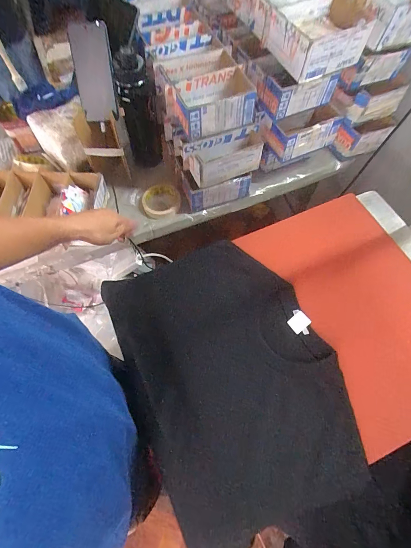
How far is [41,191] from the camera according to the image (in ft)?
2.48

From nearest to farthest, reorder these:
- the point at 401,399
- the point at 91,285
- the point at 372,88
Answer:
the point at 401,399
the point at 372,88
the point at 91,285

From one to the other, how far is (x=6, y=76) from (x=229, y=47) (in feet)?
3.23

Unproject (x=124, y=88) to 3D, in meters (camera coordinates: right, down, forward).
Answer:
(-0.173, -0.396, 0.638)

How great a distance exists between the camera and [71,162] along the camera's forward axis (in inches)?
30.36

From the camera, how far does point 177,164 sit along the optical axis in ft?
2.46

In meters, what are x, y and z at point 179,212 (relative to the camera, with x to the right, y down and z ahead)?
(-0.067, -0.161, 0.778)

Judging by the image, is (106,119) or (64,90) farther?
(64,90)

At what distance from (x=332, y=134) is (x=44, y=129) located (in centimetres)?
69.8

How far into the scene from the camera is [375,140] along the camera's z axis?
2.666 ft

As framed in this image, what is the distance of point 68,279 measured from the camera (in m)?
1.10

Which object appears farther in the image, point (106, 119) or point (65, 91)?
point (65, 91)

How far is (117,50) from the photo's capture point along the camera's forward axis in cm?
59.2

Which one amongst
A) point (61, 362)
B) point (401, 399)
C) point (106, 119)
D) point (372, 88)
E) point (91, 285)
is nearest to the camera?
point (61, 362)

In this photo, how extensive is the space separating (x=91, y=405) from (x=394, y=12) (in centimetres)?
83.9

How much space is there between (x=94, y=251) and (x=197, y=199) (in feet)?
0.91

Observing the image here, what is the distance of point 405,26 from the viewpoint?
1.970 ft

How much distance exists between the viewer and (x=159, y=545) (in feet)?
3.47

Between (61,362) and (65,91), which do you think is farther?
(65,91)

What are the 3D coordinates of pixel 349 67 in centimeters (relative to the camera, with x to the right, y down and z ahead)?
(30.6, -43.9, 63.6)

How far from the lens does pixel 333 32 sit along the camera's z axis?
0.53m

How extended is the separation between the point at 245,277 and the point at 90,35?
56.9 centimetres

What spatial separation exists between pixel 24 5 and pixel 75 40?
0.91 metres
